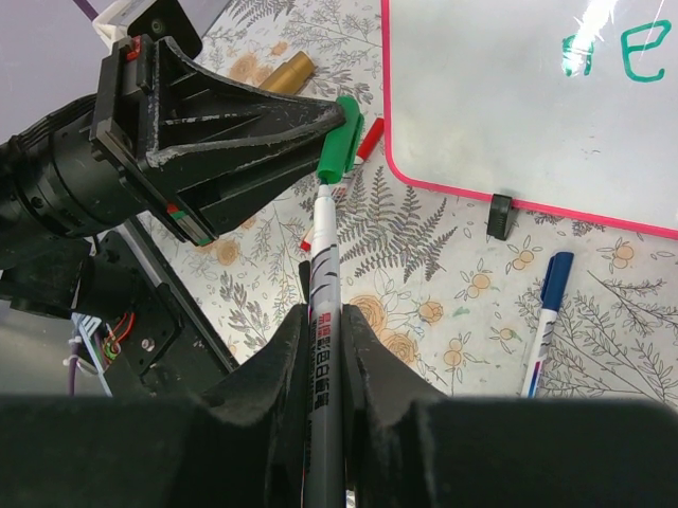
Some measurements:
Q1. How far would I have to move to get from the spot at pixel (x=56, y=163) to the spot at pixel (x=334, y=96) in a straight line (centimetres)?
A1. 31.6

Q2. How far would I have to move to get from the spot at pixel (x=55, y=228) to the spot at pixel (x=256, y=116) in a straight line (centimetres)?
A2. 12.0

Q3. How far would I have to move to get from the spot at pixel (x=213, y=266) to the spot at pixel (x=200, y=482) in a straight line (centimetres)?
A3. 45.9

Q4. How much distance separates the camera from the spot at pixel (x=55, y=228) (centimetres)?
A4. 22.9

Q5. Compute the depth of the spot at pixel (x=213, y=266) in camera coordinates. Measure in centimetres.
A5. 48.0

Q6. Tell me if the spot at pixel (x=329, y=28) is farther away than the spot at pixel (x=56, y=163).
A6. yes

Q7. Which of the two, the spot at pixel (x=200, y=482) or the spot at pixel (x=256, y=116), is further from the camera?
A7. spot at pixel (x=256, y=116)

